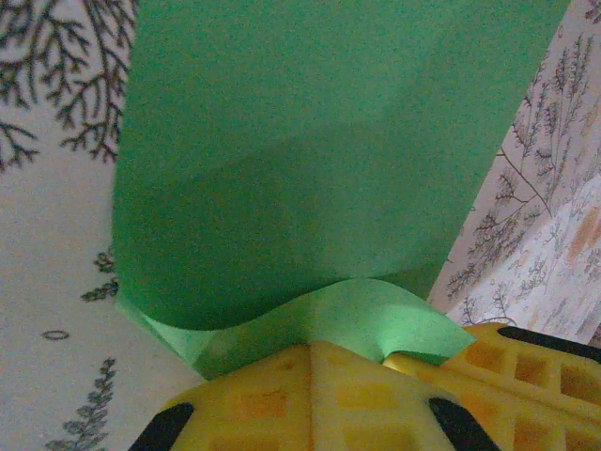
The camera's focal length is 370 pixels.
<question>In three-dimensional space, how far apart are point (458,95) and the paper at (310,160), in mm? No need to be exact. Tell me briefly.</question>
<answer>Straight-line distance, point (458,95) to the paper at (310,160): 48mm.</answer>
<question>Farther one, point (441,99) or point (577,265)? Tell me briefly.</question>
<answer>Of point (441,99) and point (577,265), the one sitting further away is point (577,265).</answer>
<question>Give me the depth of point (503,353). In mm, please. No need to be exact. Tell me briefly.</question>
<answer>Point (503,353) is at a depth of 108mm.</answer>
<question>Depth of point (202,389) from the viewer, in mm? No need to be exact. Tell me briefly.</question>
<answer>The camera sees point (202,389) at a depth of 69mm.</answer>
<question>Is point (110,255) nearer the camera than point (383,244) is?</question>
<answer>yes</answer>
